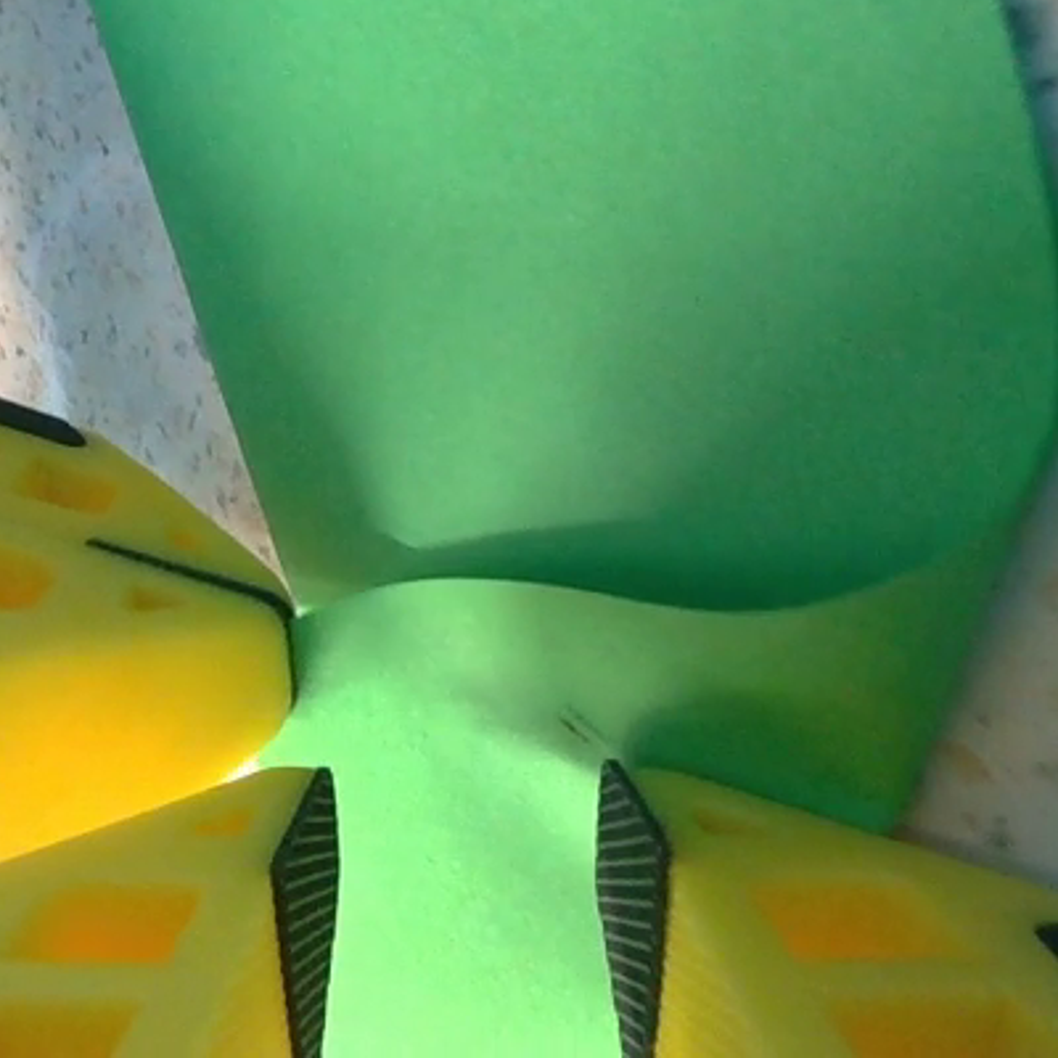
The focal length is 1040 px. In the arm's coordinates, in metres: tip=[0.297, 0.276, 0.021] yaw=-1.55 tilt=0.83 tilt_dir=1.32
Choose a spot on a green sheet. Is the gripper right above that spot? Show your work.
Green sheet: pixel (651, 324)
Spot straight below the gripper: (554, 767)
Gap right in the picture ≈ 0.009 m
Gap up in the picture ≈ 0.044 m
Picture right, in the arm's axes = (cos(yaw), sin(yaw)) = (cos(-1.55), sin(-1.55)) = (0.021, -1.000)
Picture up, in the arm's axes = (-sin(yaw), cos(yaw)) = (1.000, 0.021)
Move = gap right × picture right + gap up × picture up = 0.009 × (0.021, -1.000) + 0.044 × (1.000, 0.021) = (0.044, -0.008) m
Goal = tip + move = (0.297, 0.276) + (0.044, -0.008) = (0.341, 0.268) m
Distance to move = √(0.044² + (-0.008)²) = 0.045 m
Lined up (within 0.02 m)? 0.045 ≥ 0.02, so no
